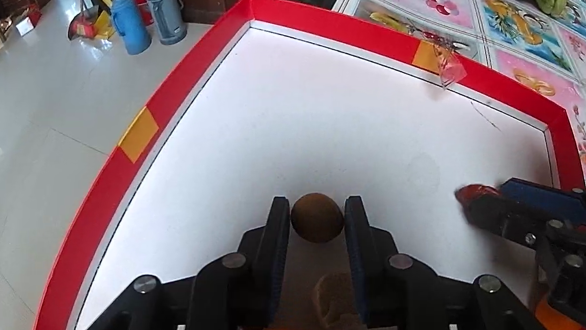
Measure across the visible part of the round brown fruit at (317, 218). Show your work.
True span ≈ 2.2 cm
Endpoints: (317, 192), (317, 243)
Span in the image = 243 - 192 = 51 px
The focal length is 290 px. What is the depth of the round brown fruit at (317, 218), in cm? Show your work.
Distance from the camera = focal length · true span / span in the image = 290 · 2.2 / 51 = 12.5 cm
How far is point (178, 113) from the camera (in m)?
0.155
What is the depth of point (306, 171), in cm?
14.9
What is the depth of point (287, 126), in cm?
16.3
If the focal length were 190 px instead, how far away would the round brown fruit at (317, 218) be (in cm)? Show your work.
Distance from the camera = focal length · true span / span in the image = 190 · 2.2 / 51 = 8.2 cm
